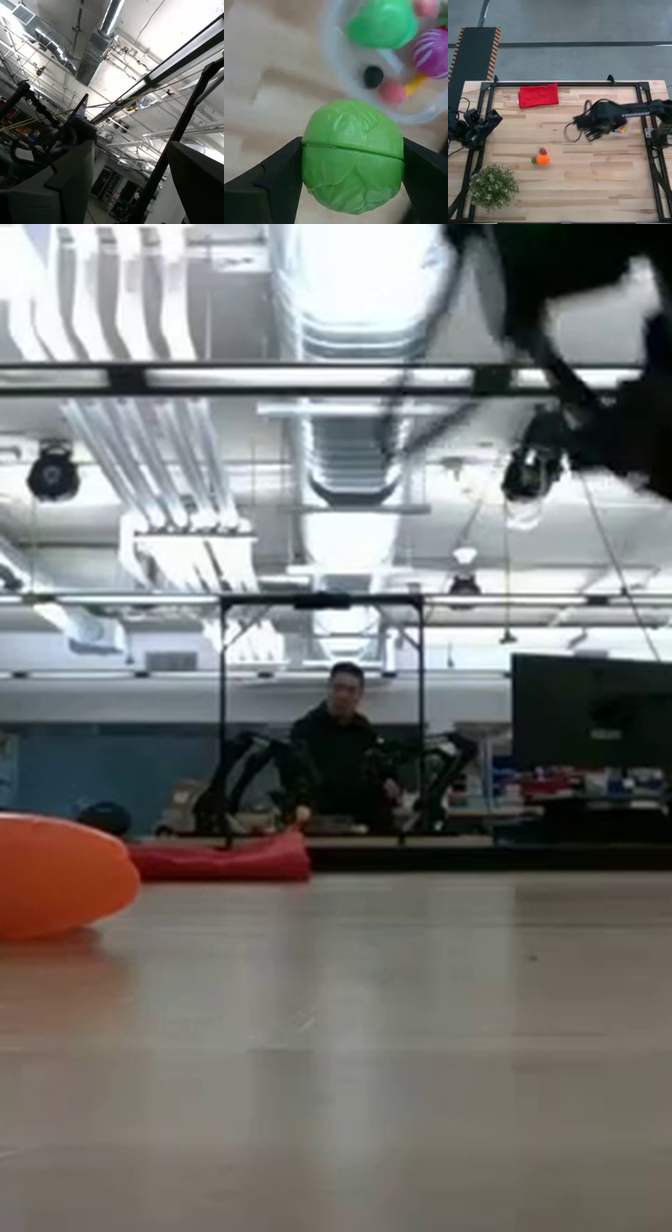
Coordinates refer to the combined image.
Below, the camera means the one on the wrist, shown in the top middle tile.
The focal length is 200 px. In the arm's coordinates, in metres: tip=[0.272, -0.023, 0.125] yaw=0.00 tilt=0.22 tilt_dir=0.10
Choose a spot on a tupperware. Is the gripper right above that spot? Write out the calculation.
Tupperware: at (422, 112)
Going straight down, the gripper lands at: (357, 147)
Gap right in the picture ≈ 0.145 m
Gap up in the picture ≈ -0.041 m, after correcting for the viewing angle (in raw pixels, the point is above the landing spot)
Picture right, in the arm's axes = (cos(yaw), sin(yaw)) = (cos(0.00), sin(0.00)) = (1.000, 0.000)
Picture up, in the arm's axes = (-sin(yaw), cos(yaw)) = (0.000, 1.000)
Move = gap right × picture right + gap up × picture up = 0.145 × (1.000, 0.000) + (-0.041) × (0.000, 1.000) = (0.145, -0.041) m
Target = tip + move = (0.272, -0.023) + (0.145, -0.041) = (0.417, -0.064) m
Length of the move = √(0.145² + (-0.041)²) = 0.151 m
Lined up (within 0.02 m)? 0.151 ≥ 0.02, so no
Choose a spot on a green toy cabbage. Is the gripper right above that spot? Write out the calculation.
Green toy cabbage: at (352, 155)
Going straight down, the gripper lands at: (357, 147)
Gap right in the picture ≈ -0.010 m
Gap up in the picture ≈ 0.010 m, after correcting for the viewing angle (in raw pixels, the point is below the landing spot)
Picture right, in the arm's axes = (cos(yaw), sin(yaw)) = (cos(0.00), sin(0.00)) = (1.000, 0.000)
Picture up, in the arm's axes = (-sin(yaw), cos(yaw)) = (0.000, 1.000)
Move = gap right × picture right + gap up × picture up = -0.010 × (1.000, 0.000) + 0.010 × (0.000, 1.000) = (-0.010, 0.010) m
Target = tip + move = (0.272, -0.023) + (-0.010, 0.010) = (0.262, -0.013) m
Length of the move = √((-0.010)² + 0.010²) = 0.014 m
Lined up (within 0.02 m)? 0.014 < 0.02, so yes
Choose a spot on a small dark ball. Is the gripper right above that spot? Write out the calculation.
Small dark ball: at (373, 76)
Going straight down, the gripper lands at: (357, 147)
Gap right in the picture ≈ 0.062 m
Gap up in the picture ≈ 0.015 m
Picture right, in the arm's axes = (cos(yaw), sin(yaw)) = (cos(0.00), sin(0.00)) = (1.000, 0.000)
Picture up, in the arm's axes = (-sin(yaw), cos(yaw)) = (0.000, 1.000)
Move = gap right × picture right + gap up × picture up = 0.062 × (1.000, 0.000) + 0.015 × (0.000, 1.000) = (0.062, 0.015) m
Target = tip + move = (0.272, -0.023) + (0.062, 0.015) = (0.334, -0.008) m
Length of the move = √(0.062² + 0.015²) = 0.064 m
Lined up (within 0.02 m)? 0.064 ≥ 0.02, so no
